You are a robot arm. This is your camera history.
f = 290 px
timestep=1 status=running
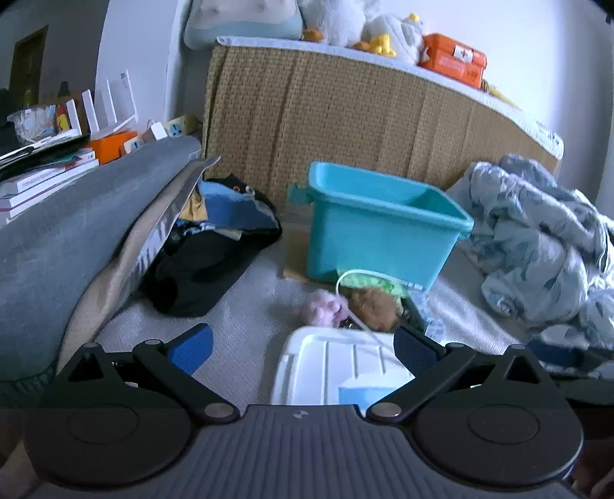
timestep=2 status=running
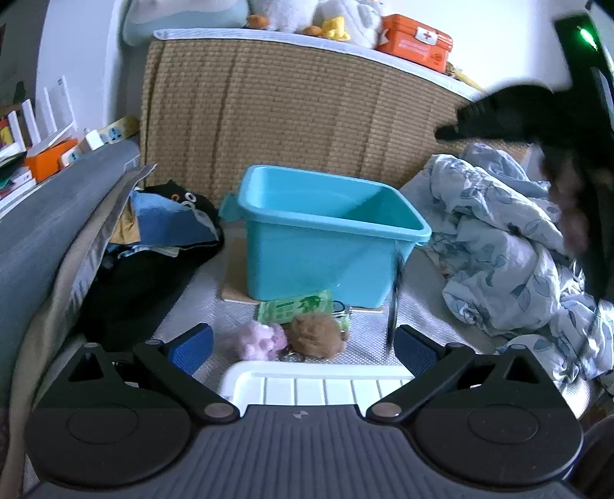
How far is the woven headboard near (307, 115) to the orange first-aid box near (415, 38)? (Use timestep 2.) Best guess: 366 mm.
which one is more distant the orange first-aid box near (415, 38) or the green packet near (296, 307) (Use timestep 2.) The orange first-aid box, it's more distant.
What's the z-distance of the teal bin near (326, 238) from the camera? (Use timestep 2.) 345 mm.
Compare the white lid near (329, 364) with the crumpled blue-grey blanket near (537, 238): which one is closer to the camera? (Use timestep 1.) It's the white lid.
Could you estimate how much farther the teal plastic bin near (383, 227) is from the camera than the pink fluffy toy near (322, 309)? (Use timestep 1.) That's about 59 mm.
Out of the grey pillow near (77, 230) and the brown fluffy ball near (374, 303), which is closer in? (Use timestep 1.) The grey pillow sits closer.
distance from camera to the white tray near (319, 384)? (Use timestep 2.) It's 294 mm away.
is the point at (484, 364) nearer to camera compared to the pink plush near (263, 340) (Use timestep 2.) yes
